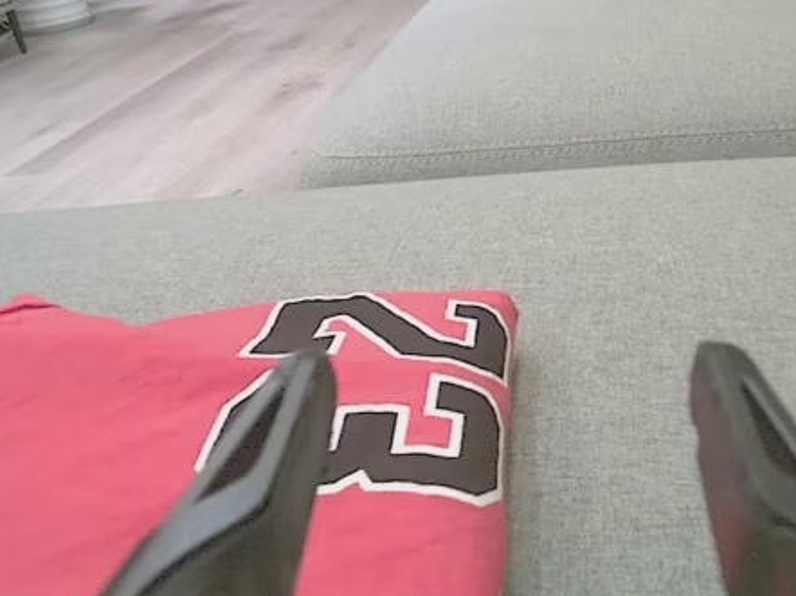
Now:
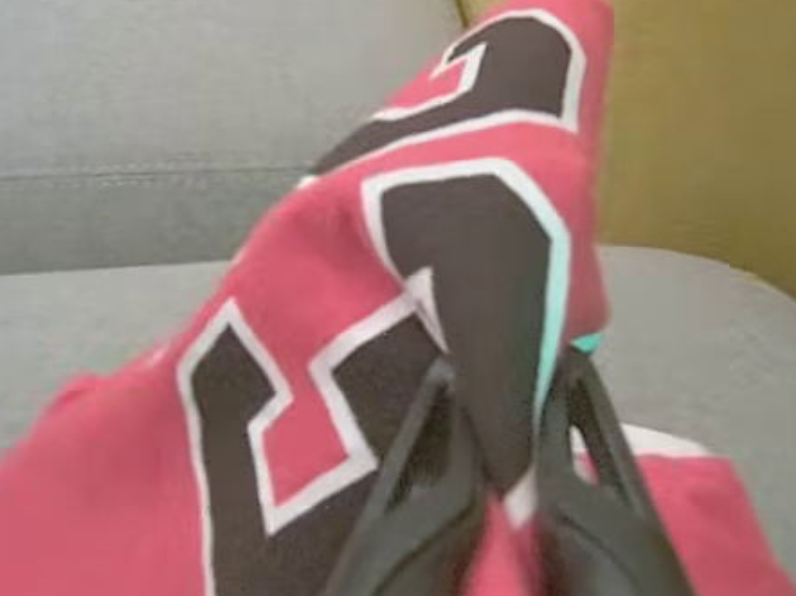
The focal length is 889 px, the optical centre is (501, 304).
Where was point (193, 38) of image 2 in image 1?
[785, 56]
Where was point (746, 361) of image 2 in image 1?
out of view
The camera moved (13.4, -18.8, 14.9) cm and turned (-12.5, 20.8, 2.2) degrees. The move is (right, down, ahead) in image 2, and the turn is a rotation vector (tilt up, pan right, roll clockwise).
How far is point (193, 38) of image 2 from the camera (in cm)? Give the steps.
Match in image 1: (785, 56)
Lens distortion: small
Without the rotation = (785, 56) rotated by (12.5, -20.8, -2.2) degrees = (448, -159)
Parallax in x = 448 - 193 = 255 px
Pixels from centre = 448 - 501 = -53 px
Depth = (focal length × move right - pixels from centre × move ahead) / parallax = (889 × 13.4 - (-53) × 14.9) / 255 = (11912.6 - (-789.7)) / 255 = 12702.3 / 255 = 49.8 cm
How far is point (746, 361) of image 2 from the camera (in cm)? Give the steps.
Match in image 1: out of view, so can't triangulate
Estimated depth ≈ 33.5 cm
